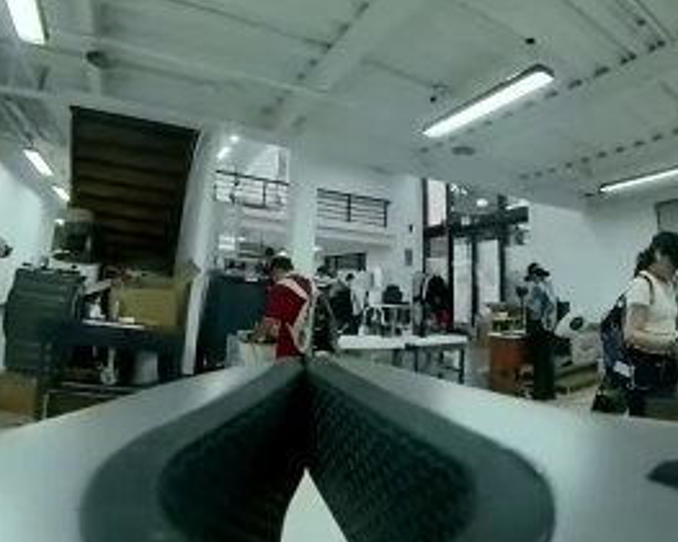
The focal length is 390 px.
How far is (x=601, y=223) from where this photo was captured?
207.33 inches

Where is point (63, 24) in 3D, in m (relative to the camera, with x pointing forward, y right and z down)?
(1.867, -1.849, -1.581)

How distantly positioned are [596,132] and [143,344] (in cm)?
443.7

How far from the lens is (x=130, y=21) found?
195.7 cm

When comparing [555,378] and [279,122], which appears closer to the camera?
[279,122]

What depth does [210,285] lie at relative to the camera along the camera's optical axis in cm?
344.0

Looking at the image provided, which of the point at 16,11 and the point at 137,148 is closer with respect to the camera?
the point at 16,11

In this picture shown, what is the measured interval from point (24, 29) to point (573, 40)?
11.044 feet

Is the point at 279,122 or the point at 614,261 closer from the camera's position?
the point at 279,122

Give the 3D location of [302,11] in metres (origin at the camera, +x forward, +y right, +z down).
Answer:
(1.950, -0.186, -1.512)

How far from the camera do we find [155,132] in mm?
3409

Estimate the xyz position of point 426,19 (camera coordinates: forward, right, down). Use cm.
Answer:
(199.0, 56.2, -145.9)

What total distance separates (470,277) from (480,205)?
104.3cm

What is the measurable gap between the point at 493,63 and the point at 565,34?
53.8 cm

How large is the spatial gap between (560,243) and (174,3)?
19.084ft

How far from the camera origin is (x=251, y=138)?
11.148 ft

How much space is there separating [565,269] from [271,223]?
4269 mm

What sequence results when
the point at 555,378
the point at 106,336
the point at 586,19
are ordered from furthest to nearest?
1. the point at 555,378
2. the point at 106,336
3. the point at 586,19

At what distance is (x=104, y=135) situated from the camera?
3.21 meters

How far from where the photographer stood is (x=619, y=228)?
5126 mm

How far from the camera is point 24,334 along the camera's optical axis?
2.50m

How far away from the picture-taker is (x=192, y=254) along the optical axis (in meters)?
3.34

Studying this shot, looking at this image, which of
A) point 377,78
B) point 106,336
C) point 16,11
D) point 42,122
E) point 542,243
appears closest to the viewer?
point 16,11
